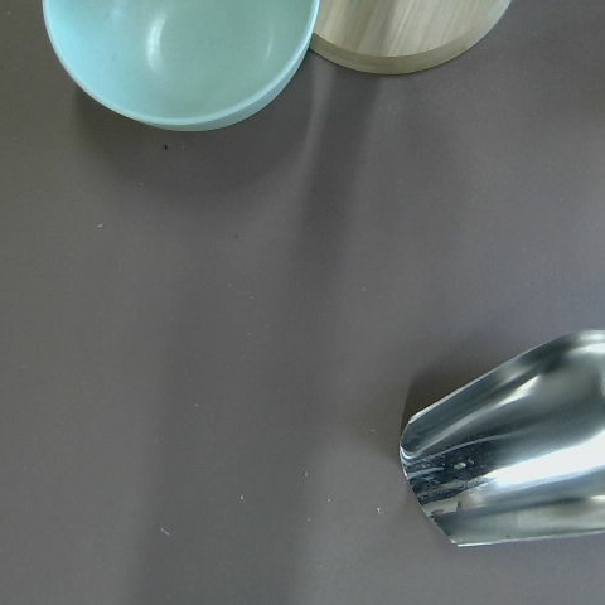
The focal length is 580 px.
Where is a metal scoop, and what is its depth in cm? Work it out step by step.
Position in the image: (564, 441)
Edge pixels: (559, 338), (587, 534)
Span in pixels = √((587 - 559)² + (534 - 338)²) = 198 px
Physical span ≈ 10.1 cm
Distance from the camera = focal length × physical span / span in pixels = 580 × 10.1 / 198 = 29.6 cm
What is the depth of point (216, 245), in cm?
33.0
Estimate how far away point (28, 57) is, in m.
0.339
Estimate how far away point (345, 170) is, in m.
0.329
